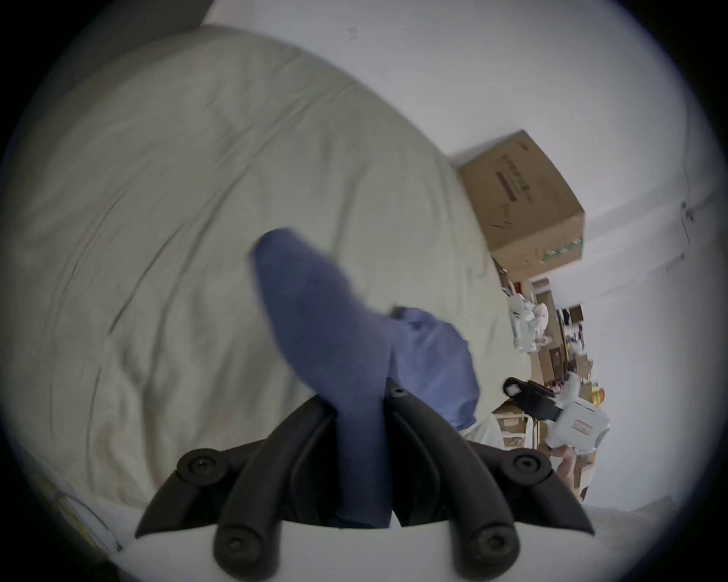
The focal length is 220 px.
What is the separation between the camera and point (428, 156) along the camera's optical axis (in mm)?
741

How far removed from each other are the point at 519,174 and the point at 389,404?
117.4 cm

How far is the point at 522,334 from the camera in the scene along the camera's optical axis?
0.775m

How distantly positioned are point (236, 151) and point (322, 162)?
14.3 centimetres

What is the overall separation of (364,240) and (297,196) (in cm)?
11.6

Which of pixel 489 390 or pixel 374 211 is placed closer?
pixel 374 211

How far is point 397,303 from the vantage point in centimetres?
32.2

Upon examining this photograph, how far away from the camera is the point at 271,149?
0.250 m

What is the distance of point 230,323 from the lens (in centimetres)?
17.0

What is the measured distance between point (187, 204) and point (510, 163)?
1257 millimetres

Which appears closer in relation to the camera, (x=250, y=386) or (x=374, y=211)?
(x=250, y=386)

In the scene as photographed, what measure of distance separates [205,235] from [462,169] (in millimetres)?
1315

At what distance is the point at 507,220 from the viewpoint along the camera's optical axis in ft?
2.619

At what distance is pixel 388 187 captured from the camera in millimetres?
417

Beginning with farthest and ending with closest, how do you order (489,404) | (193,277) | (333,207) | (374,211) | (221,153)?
(489,404), (374,211), (333,207), (221,153), (193,277)

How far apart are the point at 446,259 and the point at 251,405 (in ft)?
1.569

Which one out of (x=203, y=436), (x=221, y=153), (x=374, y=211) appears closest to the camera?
(x=203, y=436)

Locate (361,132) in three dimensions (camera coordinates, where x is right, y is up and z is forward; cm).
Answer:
(-0.6, 39.4, 43.9)

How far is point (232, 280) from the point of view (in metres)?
0.181

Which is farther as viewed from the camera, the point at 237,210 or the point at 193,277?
the point at 237,210

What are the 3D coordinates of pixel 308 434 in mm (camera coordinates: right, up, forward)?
(-20, -51, 65)

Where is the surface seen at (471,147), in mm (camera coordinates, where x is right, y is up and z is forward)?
(588, 794, 921)

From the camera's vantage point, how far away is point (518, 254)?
83.7 cm
